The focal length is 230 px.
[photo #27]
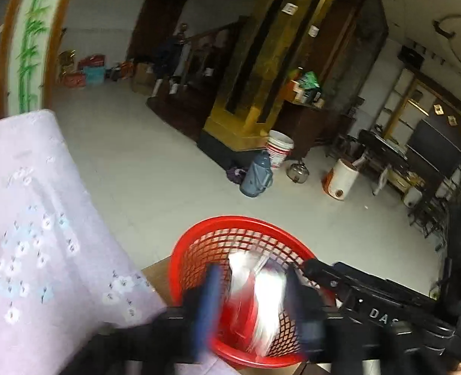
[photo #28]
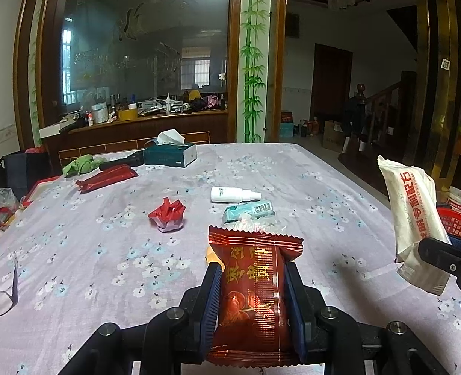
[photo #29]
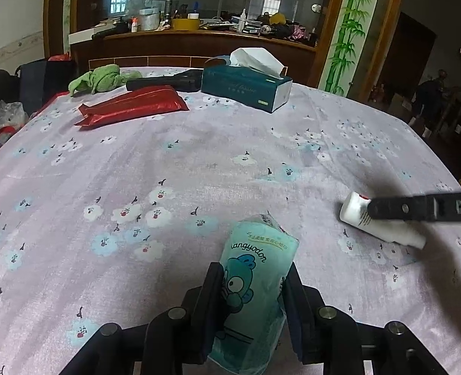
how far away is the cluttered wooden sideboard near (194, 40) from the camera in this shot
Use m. Approx. 0.8 m.
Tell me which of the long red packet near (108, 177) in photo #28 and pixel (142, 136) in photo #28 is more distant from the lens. Pixel (142, 136) in photo #28.
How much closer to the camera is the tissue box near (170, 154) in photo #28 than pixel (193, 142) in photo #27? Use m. 1.7 m.
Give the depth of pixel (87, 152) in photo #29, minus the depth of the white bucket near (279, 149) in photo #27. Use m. -2.0 m.
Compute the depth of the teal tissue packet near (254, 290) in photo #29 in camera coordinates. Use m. Approx. 0.1 m.
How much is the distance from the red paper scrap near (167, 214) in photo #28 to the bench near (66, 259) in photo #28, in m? Approx. 0.2 m.
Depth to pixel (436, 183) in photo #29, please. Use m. Approx. 0.3 m.
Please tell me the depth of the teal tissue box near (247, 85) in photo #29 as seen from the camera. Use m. Approx. 0.4 m.
